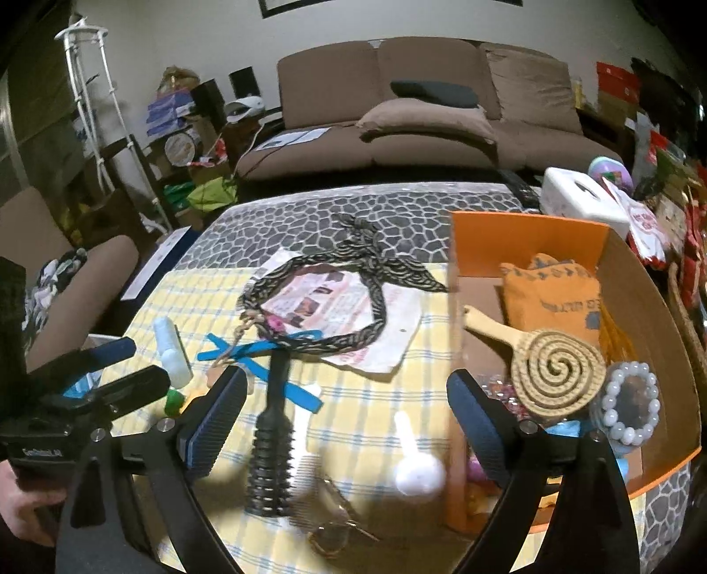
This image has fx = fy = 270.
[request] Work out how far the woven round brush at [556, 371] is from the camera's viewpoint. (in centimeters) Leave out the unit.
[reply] 17.5
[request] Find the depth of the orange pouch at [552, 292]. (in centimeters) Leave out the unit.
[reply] 23.7
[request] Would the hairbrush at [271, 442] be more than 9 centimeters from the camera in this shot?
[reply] Yes
